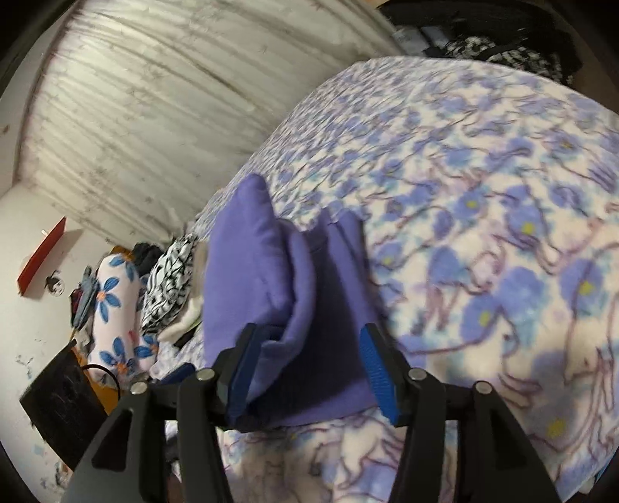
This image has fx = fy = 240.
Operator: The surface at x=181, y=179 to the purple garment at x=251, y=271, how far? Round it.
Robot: 57 inches.
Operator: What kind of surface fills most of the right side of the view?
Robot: It is a soft surface, apparently a bed, covered with a flower-patterned fabric.
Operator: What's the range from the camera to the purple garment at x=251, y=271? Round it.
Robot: 9 inches.
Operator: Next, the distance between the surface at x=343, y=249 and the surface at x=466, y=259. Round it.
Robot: 6 inches.
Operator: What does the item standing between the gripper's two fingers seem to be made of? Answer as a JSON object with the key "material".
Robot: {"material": "fabric"}
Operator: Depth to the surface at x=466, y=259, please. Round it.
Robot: 7 inches.
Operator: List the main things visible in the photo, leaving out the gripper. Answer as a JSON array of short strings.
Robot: ["folded purple cloth", "floral bedspread", "cream curtain", "pile of clothes or fabrics", "red wall shelf", "dark bag or bundle", "black object with a cable"]
